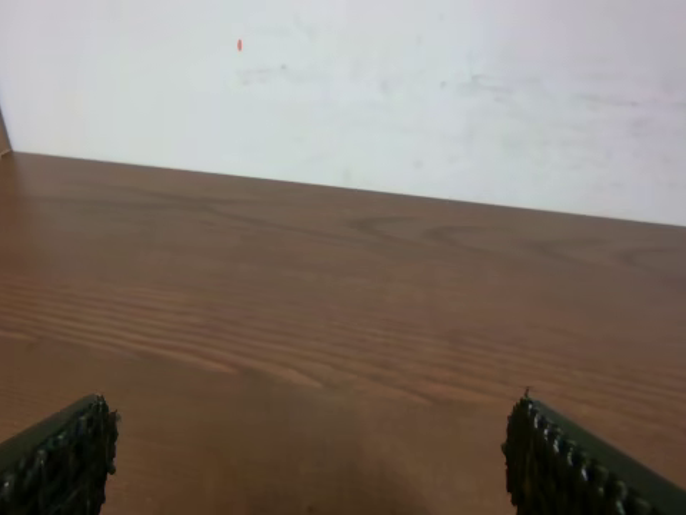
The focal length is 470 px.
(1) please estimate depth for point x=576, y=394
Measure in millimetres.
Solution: Around 337 mm.
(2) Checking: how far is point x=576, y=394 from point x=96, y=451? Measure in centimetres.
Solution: roughly 33.5 cm
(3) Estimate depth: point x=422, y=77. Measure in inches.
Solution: It's about 21.3 in away.
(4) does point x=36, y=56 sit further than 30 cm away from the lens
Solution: yep
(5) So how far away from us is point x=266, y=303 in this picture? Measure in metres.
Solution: It's about 0.393 m away.
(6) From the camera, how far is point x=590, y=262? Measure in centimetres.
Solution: Estimated at 50.2 cm.
